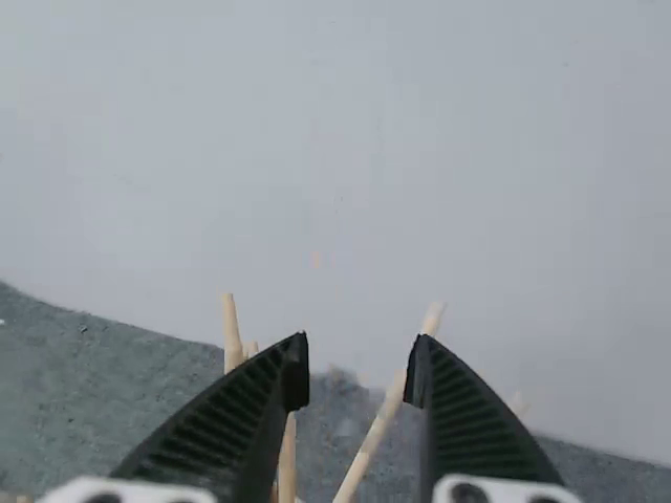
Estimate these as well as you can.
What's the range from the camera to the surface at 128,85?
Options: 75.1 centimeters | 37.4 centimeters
37.4 centimeters
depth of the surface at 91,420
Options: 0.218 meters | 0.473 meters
0.473 meters
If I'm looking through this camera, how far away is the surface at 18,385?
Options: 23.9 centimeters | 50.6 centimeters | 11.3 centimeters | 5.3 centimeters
50.6 centimeters
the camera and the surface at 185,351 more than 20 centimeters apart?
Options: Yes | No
Yes
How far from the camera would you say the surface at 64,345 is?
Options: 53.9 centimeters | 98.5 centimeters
53.9 centimeters
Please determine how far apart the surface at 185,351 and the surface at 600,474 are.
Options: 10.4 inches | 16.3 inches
16.3 inches
